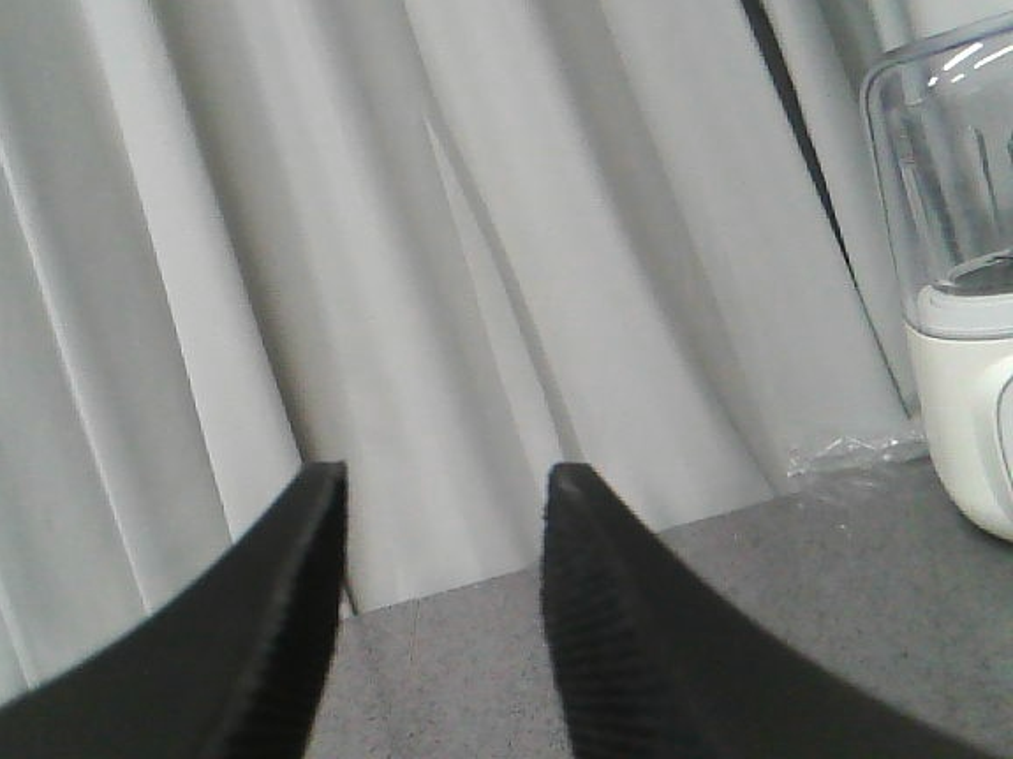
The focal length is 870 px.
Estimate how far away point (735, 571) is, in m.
0.715
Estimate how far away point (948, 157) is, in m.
0.703
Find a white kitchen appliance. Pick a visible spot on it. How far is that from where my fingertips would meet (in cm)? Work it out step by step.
Where the fingertips would meet: at (449, 527), depth ≈ 12.0 cm
White kitchen appliance: at (939, 90), depth ≈ 70.6 cm
Forward = object depth − fingertip depth = 70.6 − 12.0 = 58.6 cm
Right of the fingertips ≈ 39.3 cm
Down from the fingertips ≈ -20.6 cm
Total distance = √(forward² + right² + down²) = √(58.6² + 39.3² + (-20.6)²) = 73.5 cm
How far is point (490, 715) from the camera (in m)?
0.619
